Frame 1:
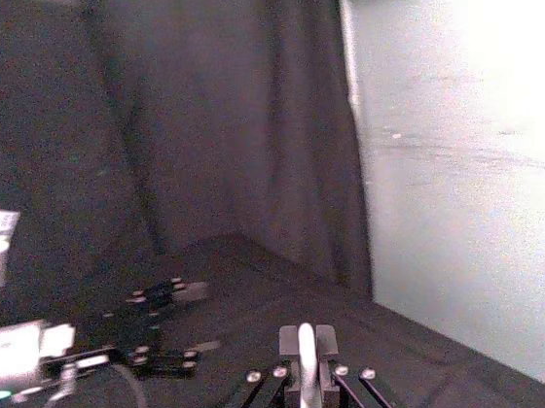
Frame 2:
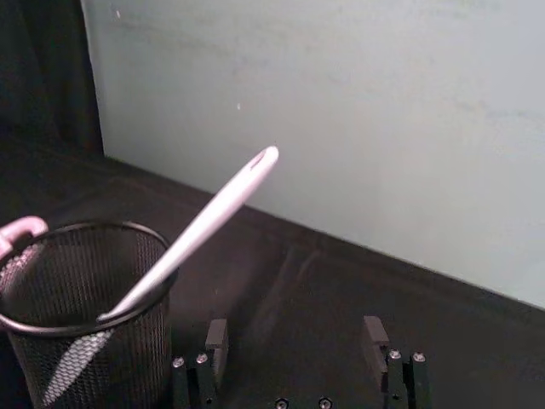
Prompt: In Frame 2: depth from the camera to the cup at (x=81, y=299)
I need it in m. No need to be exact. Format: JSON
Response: {"value_m": 0.22}

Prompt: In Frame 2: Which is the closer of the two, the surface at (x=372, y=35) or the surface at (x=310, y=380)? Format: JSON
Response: {"value": "surface at (x=310, y=380)"}

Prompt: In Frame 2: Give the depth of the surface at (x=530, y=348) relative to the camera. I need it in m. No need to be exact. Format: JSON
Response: {"value_m": 0.31}

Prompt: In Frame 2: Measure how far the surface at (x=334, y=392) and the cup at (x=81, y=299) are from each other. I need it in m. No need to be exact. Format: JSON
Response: {"value_m": 0.19}

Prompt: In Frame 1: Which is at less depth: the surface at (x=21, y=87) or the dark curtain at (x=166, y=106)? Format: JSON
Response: {"value": "surface at (x=21, y=87)"}

